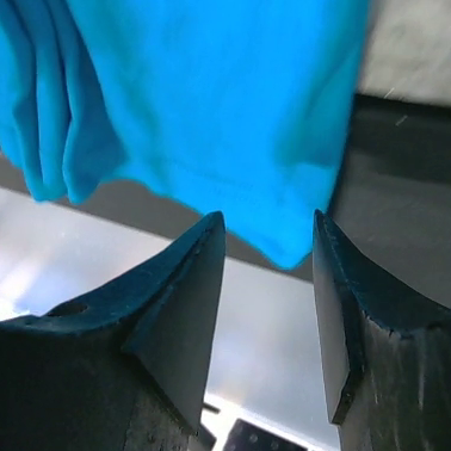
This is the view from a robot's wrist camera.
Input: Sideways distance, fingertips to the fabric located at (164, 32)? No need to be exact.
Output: Left 0.03 m.
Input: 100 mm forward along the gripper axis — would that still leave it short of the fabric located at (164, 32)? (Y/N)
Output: N.
